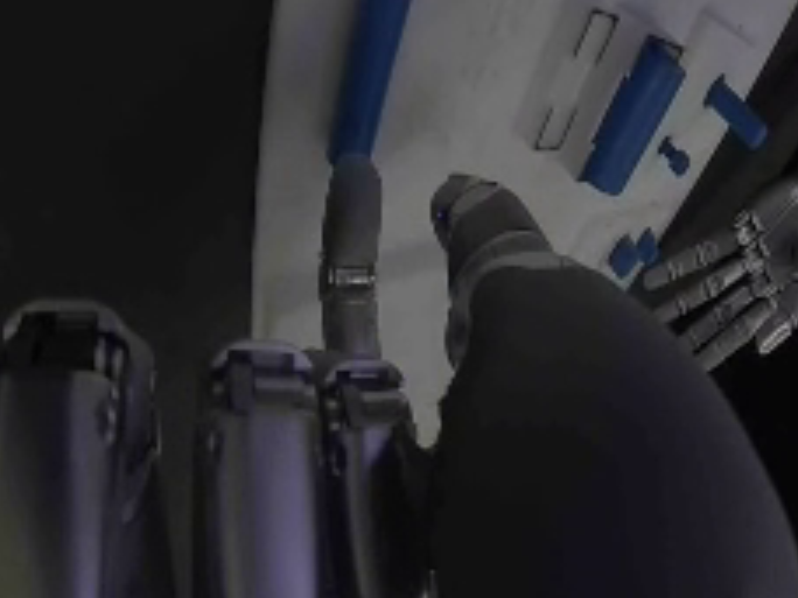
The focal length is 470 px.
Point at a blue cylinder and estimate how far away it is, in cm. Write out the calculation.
Location: (645, 96)
Opposite edges: (596, 184), (671, 49)
Size in the image = √((671 − 596)² + (184 − 49)²) = 154 px
Actual size ≈ 6.2 cm
Depth = focal length × actual size / size in the image = 470 × 6.2 / 154 = 18.9 cm
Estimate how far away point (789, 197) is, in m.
0.36
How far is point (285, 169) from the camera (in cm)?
14.6
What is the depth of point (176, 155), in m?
0.12
